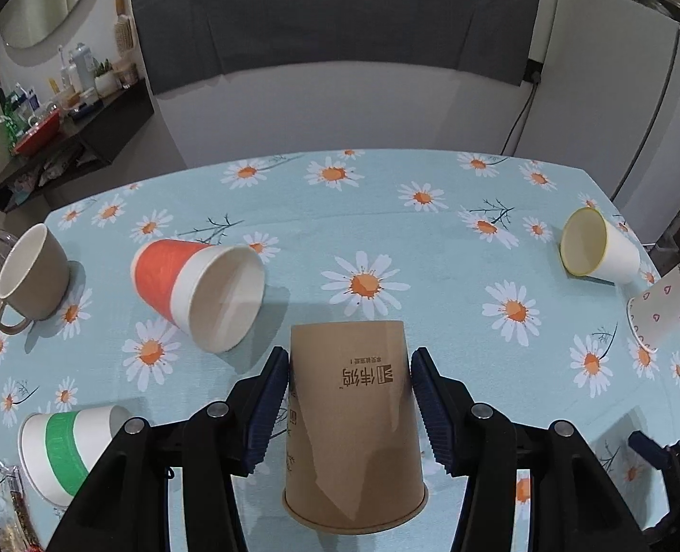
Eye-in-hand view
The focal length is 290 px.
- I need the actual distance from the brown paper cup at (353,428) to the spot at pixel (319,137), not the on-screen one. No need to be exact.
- 902 millimetres
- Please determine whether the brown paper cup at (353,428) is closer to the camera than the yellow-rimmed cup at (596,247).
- Yes
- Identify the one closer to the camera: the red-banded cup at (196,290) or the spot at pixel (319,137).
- The red-banded cup at (196,290)
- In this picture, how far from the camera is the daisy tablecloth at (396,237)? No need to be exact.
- 266 millimetres
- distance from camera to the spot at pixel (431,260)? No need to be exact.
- 250 millimetres
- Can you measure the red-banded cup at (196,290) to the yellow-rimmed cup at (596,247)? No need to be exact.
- 337 millimetres
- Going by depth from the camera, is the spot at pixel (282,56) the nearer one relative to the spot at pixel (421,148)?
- Yes
